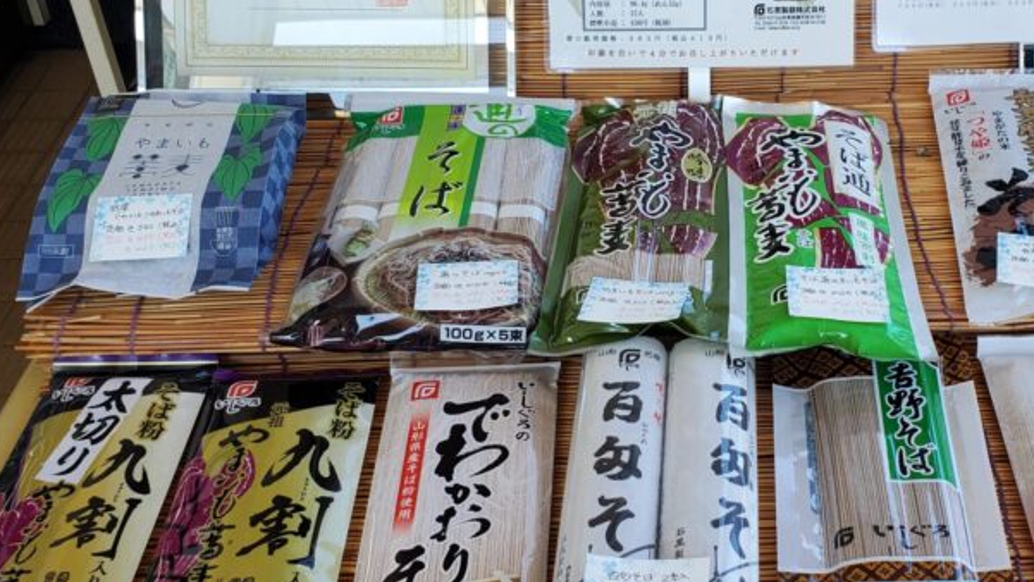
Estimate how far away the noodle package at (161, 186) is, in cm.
77.1
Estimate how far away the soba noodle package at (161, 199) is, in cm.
77.1
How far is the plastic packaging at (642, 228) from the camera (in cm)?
76.4
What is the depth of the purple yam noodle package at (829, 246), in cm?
76.7
